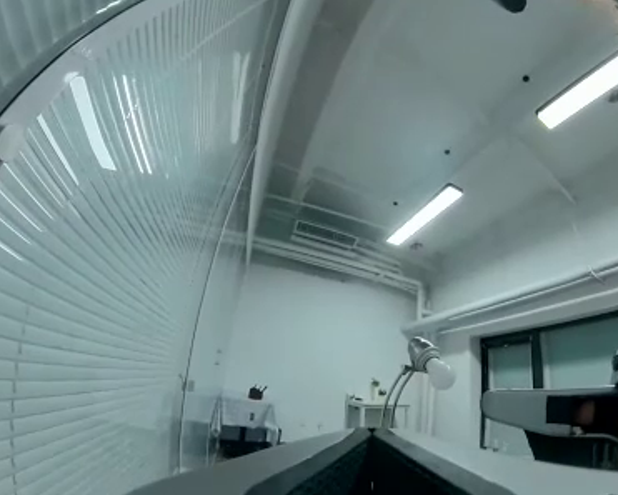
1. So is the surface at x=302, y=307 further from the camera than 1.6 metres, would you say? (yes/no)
Yes
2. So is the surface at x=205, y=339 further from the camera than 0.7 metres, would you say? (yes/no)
Yes
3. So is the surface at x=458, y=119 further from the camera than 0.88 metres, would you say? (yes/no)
Yes
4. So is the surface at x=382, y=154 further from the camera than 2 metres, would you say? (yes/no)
Yes
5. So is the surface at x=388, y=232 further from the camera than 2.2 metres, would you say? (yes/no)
Yes
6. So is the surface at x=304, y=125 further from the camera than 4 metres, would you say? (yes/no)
No
